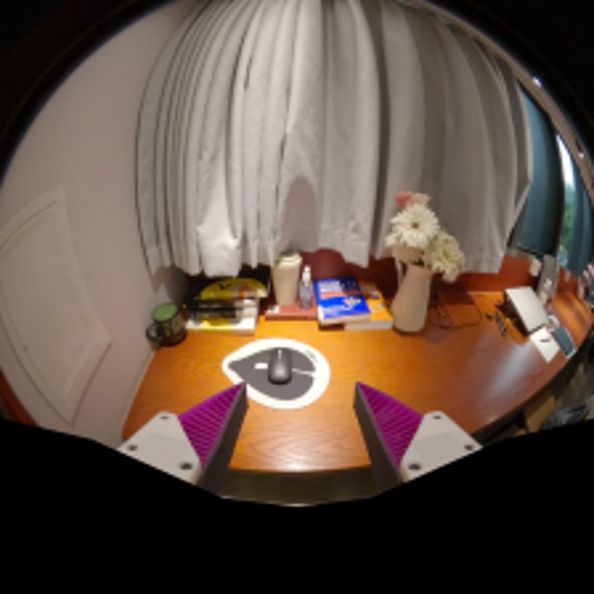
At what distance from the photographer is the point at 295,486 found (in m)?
0.834

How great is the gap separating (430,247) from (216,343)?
0.614 m

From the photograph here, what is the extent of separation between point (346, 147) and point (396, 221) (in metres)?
0.265

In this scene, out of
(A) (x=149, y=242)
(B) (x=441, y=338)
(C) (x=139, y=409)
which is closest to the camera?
(C) (x=139, y=409)

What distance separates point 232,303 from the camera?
0.663 m

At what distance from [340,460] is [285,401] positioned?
0.590 ft

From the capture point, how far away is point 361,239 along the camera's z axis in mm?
570

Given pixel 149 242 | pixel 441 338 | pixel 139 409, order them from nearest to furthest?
pixel 139 409 < pixel 149 242 < pixel 441 338

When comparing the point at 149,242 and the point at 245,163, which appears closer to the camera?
the point at 245,163

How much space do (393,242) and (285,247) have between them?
0.293 metres

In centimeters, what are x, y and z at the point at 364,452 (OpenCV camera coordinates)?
(13.1, 30.3, 36.2)

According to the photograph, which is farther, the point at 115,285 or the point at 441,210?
the point at 441,210

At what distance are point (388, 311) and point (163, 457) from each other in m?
0.700

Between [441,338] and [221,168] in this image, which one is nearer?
[221,168]

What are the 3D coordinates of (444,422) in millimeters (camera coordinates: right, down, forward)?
(71, 61, 82)

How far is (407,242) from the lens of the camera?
468 mm

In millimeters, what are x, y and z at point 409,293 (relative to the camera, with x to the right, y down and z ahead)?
(321, -9, 611)

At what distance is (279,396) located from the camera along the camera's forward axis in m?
0.481

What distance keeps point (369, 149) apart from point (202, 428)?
0.579 metres

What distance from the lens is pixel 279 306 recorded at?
2.376ft

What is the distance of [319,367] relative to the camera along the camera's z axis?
55.0 cm

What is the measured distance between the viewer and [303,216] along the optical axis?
599 millimetres

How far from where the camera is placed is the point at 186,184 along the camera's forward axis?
1.443 feet
